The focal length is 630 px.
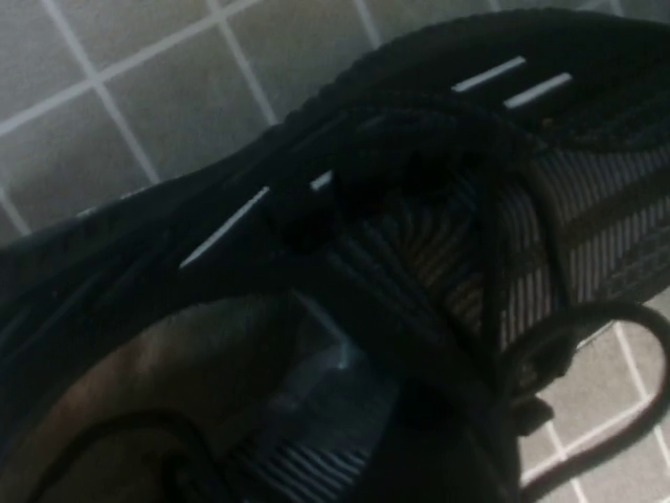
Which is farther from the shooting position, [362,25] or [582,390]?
[582,390]

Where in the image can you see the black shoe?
[419,263]

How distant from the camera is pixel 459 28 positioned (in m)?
0.190

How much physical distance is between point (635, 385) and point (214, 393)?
0.160m

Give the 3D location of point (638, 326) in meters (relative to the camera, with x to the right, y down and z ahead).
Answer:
(0.116, 0.025, 0.237)

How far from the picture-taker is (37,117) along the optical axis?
176 millimetres

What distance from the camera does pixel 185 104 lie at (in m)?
0.184

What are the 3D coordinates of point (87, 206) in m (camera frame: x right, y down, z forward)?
(-0.069, -0.015, 0.184)

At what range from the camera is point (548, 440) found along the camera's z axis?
0.783ft

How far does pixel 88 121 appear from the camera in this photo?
17.9cm

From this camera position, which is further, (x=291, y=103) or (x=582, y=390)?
(x=582, y=390)

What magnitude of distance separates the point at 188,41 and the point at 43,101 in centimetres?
4.3

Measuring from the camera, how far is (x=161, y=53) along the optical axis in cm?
18.0

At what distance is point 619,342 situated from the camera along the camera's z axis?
0.236m

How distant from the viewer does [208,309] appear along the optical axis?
0.192 metres

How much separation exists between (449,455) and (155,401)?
134 mm

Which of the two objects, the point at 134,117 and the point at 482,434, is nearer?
the point at 482,434
